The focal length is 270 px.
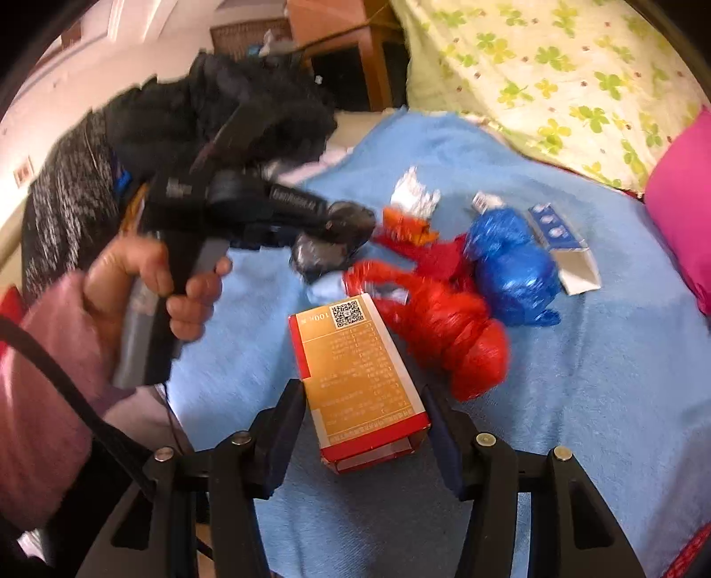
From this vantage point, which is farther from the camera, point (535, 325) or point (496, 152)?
point (496, 152)

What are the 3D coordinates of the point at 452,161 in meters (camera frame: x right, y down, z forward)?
(0.186, -0.303, 0.461)

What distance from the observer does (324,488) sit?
0.440 ft

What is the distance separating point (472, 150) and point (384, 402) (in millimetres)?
567

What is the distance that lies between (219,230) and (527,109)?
33.08 inches

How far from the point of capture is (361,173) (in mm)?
471

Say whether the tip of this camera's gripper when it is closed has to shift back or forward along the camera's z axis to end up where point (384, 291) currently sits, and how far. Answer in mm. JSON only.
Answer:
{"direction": "forward", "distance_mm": 36}

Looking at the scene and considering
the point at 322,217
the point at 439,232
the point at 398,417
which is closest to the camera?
the point at 398,417

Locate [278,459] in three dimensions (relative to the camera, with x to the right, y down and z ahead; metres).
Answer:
(-0.025, 0.045, 0.073)

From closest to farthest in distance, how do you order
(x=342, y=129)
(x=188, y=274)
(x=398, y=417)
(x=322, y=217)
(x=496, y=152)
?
(x=398, y=417) < (x=188, y=274) < (x=322, y=217) < (x=496, y=152) < (x=342, y=129)

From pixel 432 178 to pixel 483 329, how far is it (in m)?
0.357

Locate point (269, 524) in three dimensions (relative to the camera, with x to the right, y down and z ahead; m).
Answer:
(-0.054, 0.128, 0.121)

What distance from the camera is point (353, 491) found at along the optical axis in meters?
0.132

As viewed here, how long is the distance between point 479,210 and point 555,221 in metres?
0.091

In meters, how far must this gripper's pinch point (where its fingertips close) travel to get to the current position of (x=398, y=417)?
0.034

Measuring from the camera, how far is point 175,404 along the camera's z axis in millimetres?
214

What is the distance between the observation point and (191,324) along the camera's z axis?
0.134 meters

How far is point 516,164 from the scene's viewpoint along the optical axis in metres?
0.446

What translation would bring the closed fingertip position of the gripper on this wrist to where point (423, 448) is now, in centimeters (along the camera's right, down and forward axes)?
(3.7, 4.4, 1.5)

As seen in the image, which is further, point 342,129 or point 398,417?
point 342,129

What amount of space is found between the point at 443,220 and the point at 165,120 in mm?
745

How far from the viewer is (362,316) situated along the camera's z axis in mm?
130

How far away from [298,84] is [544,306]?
0.959 metres

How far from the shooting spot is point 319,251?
0.575ft

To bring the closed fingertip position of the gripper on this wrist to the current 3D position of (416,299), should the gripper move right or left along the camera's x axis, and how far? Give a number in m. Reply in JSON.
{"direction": "right", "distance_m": 0.032}

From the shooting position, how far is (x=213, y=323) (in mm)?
257

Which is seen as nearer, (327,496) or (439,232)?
(327,496)
